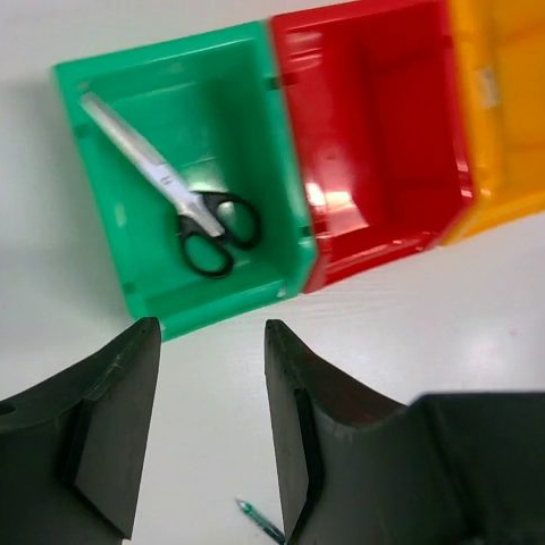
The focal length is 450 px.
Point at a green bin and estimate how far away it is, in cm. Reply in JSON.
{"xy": [200, 95], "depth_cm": 31.2}
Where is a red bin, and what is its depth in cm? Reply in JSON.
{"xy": [369, 70], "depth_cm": 33.2}
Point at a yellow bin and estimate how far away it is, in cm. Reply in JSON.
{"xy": [521, 48], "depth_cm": 34.3}
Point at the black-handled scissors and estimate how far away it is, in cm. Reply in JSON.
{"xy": [203, 210], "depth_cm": 31.3}
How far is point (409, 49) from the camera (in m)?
0.295
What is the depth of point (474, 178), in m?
0.296
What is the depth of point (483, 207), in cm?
30.5
